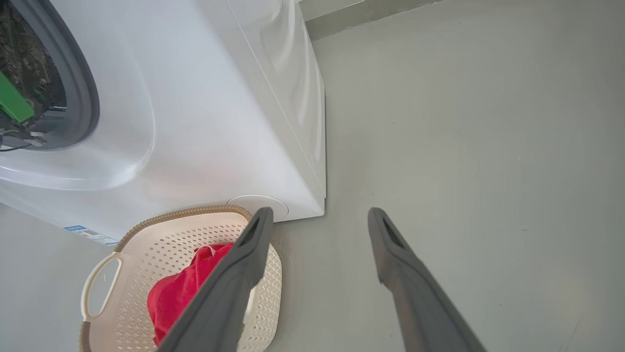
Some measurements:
depth margin the spot at pixel [344, 16] over the spot at pixel [329, 218]: 0.400 metres.
camera proximity the spot at pixel [510, 113] vs the spot at pixel [525, 301]: The spot at pixel [525, 301].
estimated depth of the spot at pixel [391, 128]: 0.550 metres.
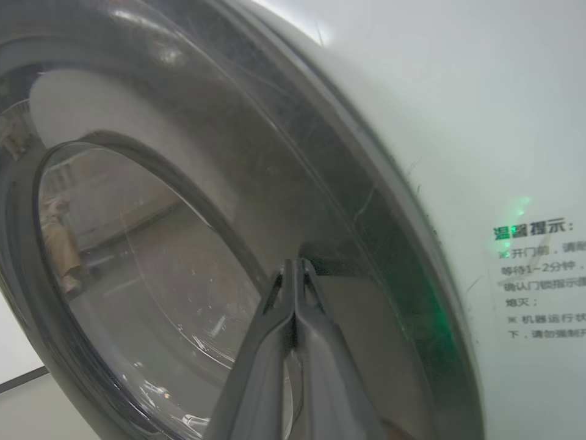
estimated depth of the spot at pixel [542, 95]: 0.089 metres.
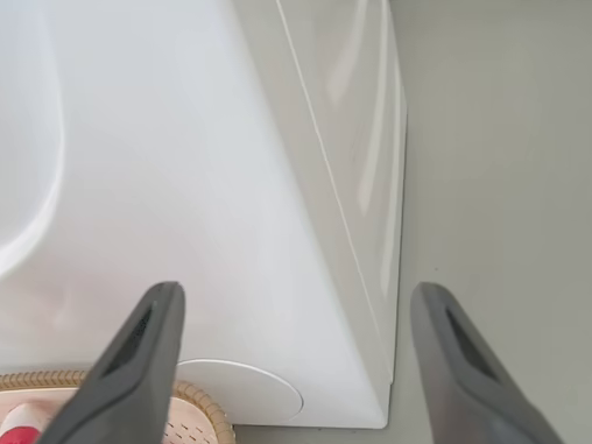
estimated depth of the spot at pixel [437, 255]: 0.578 metres.
